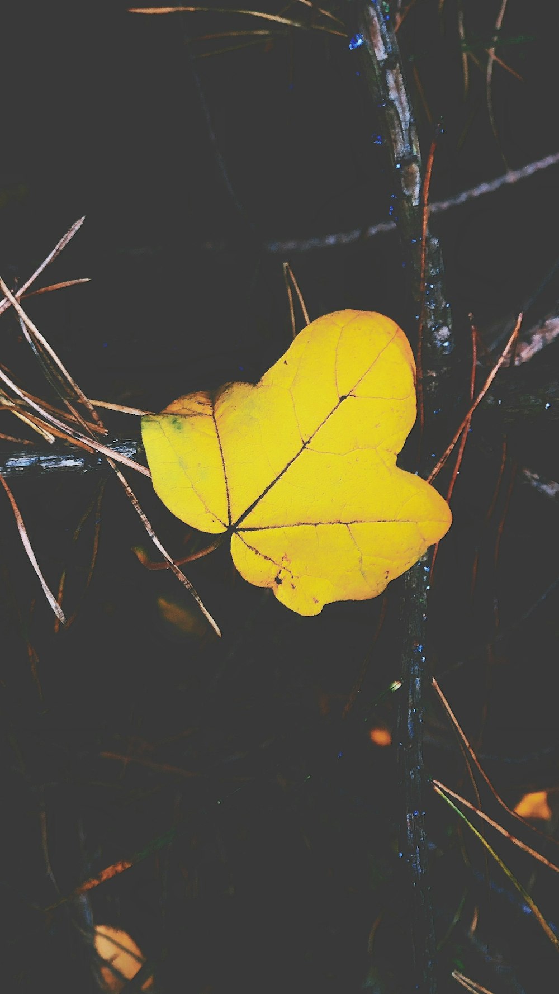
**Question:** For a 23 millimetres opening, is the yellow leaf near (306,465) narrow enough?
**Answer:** No

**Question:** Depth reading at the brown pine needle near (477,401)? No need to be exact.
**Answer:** Around 127 millimetres

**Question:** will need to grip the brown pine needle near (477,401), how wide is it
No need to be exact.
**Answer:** Around 1 millimetre

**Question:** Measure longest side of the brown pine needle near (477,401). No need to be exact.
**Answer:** Around 44 millimetres

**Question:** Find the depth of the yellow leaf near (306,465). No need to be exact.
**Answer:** Around 112 millimetres

